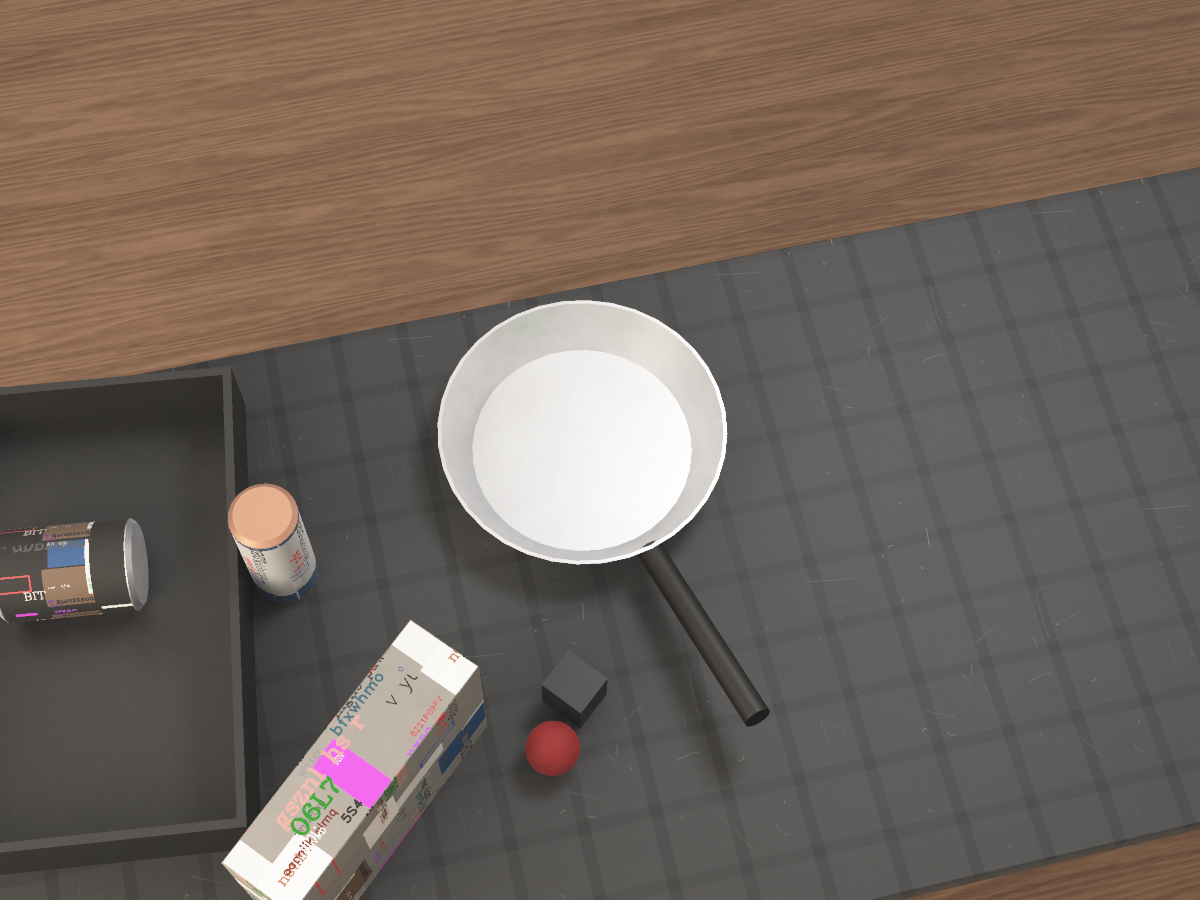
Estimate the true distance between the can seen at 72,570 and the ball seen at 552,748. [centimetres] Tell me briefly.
Around 40cm, point to point.
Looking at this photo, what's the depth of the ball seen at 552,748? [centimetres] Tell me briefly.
142cm.
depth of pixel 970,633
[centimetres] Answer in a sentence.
I'd estimate 151cm.
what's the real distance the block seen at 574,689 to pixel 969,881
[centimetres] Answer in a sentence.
My estimate is 34cm.
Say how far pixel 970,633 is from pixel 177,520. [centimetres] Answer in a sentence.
They're about 66cm apart.
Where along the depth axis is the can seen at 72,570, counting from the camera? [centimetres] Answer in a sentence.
It's roughly 144cm from the lens.
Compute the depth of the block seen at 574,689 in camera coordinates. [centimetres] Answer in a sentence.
The block seen at 574,689 sits about 144cm away.
